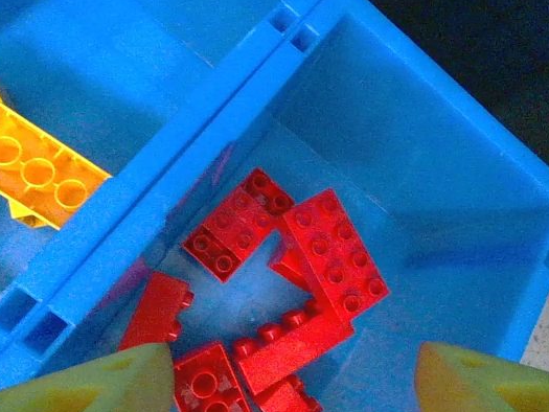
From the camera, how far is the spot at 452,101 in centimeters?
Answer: 17.3
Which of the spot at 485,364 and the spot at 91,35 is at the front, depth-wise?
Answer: spot at 485,364
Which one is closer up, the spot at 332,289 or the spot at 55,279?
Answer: spot at 55,279
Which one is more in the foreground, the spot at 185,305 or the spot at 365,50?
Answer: spot at 365,50
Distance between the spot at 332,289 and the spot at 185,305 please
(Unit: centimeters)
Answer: 7.4
